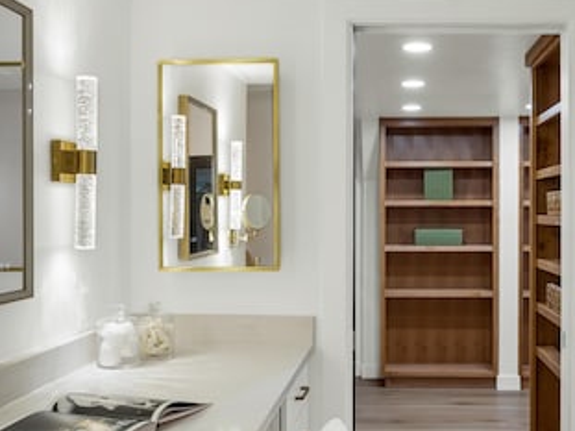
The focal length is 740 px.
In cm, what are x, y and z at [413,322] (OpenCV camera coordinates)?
(111, 95, 645)

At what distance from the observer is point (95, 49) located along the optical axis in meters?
2.52

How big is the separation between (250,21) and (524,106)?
3.41 m

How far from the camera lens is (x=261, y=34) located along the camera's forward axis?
2.78 m

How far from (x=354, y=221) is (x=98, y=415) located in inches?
51.7

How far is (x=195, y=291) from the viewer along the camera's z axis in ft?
9.28

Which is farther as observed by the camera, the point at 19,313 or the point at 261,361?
the point at 261,361

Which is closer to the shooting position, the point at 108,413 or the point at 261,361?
the point at 108,413

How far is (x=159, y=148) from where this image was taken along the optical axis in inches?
111

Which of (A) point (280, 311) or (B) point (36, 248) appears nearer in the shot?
(B) point (36, 248)

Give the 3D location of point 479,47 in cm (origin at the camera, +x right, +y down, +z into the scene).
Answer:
(97, -85, 366)

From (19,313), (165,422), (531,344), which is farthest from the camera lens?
(531,344)

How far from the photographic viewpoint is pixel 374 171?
6.45 metres

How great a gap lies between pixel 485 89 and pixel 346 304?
2724 mm

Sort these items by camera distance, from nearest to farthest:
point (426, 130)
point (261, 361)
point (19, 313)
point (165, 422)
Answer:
1. point (165, 422)
2. point (19, 313)
3. point (261, 361)
4. point (426, 130)

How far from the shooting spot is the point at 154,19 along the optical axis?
9.25 ft

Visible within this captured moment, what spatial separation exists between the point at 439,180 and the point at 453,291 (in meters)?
0.97

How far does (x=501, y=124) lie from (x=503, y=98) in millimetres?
929

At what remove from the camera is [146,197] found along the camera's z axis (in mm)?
2844

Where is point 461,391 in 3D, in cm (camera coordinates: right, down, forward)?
(143, 145, 599)

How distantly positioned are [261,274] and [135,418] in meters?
1.11

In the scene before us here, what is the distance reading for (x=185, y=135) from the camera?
2790 mm

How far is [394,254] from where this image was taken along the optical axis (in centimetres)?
652
